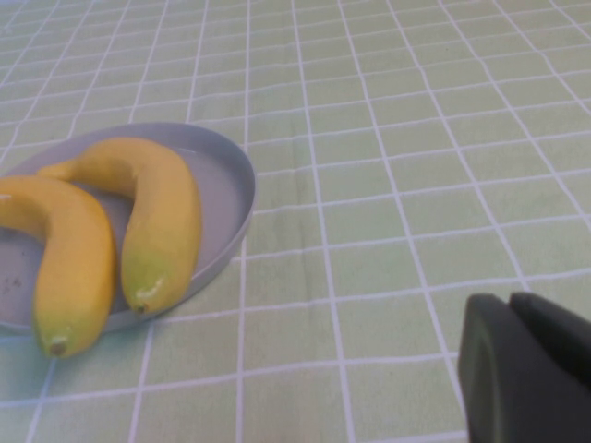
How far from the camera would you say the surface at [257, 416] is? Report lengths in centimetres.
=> 24.6 cm
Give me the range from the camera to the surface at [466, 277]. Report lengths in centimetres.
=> 29.3 cm
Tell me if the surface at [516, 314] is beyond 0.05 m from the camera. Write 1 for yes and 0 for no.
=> 1
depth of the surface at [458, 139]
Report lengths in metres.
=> 0.384 m
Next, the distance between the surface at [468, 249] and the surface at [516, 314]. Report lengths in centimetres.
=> 21.1 cm
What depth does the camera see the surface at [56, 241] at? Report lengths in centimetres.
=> 27.2 cm
